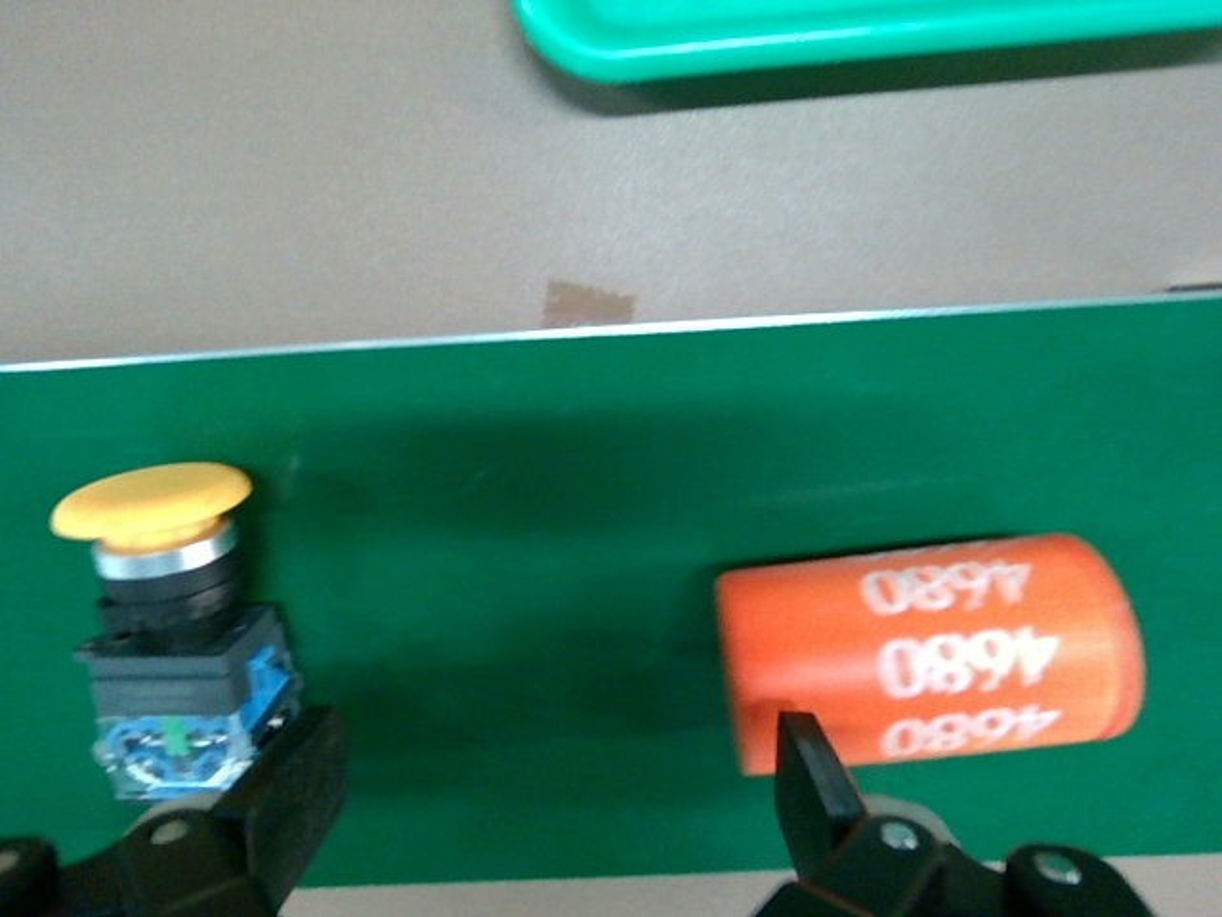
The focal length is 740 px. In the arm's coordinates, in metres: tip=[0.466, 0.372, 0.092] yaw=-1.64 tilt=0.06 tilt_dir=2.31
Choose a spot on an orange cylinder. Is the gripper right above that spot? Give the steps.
Orange cylinder: at (928, 650)
Going straight down, the gripper lands at: (577, 674)
Offset right in the picture ≈ 0.078 m
Offset up in the picture ≈ 0.019 m
Picture right, in the arm's axes = (cos(yaw), sin(yaw)) = (cos(-1.64), sin(-1.64)) = (-0.069, -0.998)
Picture up, in the arm's axes = (-sin(yaw), cos(yaw)) = (0.998, -0.069)
Move = offset right × picture right + offset up × picture up = 0.078 × (-0.069, -0.998) + 0.019 × (0.998, -0.069) = (0.014, -0.079) m
Target = tip + move = (0.466, 0.372) + (0.014, -0.079) = (0.480, 0.293) m
Distance to move = √(0.014² + (-0.079)²) = 0.080 m
Lined up (within 0.02 m)? 0.080 ≥ 0.02, so no
